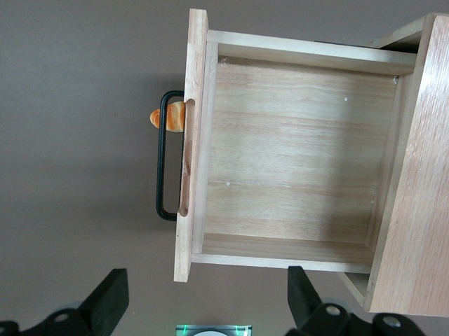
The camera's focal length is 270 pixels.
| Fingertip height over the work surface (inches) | 18.2 |
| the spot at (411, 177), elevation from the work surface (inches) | 13.0 |
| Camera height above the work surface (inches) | 24.1 |
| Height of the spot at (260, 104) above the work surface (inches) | 8.5 |
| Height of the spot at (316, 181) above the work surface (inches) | 8.4 |
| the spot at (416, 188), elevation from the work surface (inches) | 13.0 |
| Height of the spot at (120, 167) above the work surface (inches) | 0.0 |
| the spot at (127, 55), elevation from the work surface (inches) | 0.0 |
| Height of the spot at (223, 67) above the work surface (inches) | 8.5 |
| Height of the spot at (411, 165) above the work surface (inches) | 13.0 |
